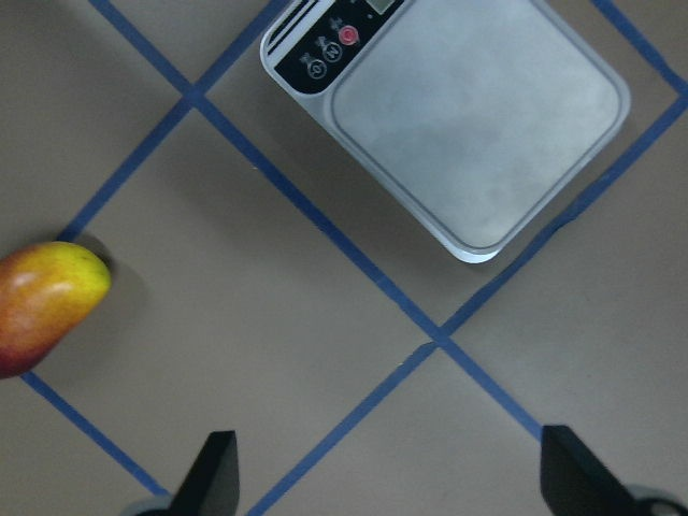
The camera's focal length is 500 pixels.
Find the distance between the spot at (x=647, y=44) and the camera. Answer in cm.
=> roughly 33.4 centimetres
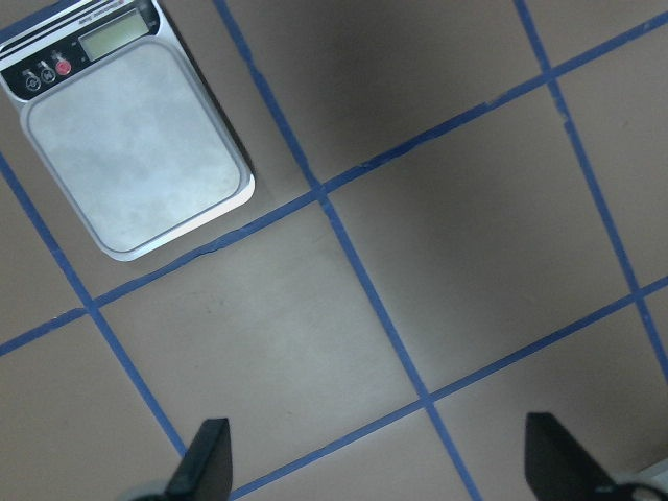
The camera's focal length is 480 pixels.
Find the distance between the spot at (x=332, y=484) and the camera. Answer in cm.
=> roughly 50.0 centimetres
